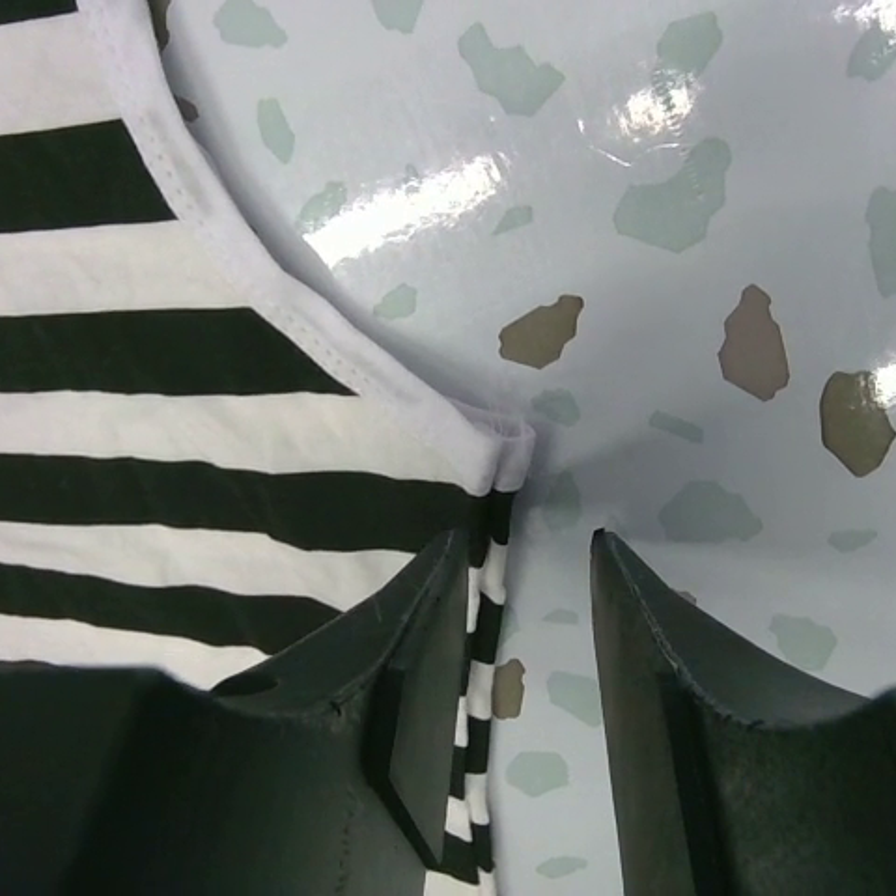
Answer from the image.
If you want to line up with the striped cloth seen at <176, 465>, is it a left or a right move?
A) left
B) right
A)
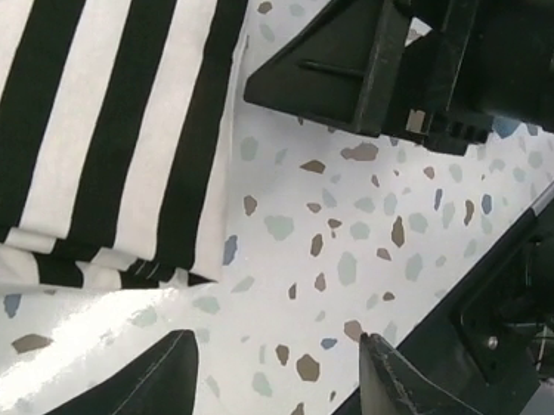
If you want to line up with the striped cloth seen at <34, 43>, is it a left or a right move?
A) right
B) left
B)
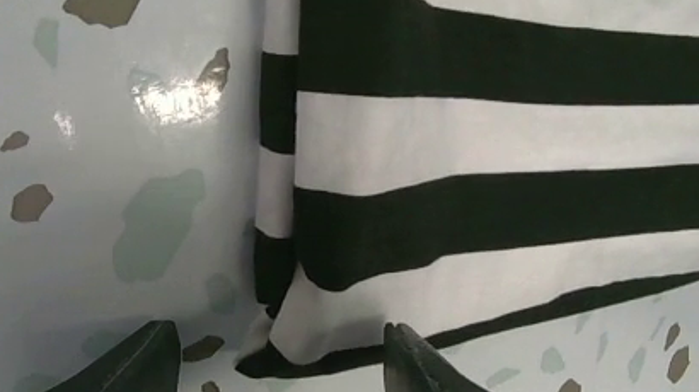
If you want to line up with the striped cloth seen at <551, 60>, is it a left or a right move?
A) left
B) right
B)
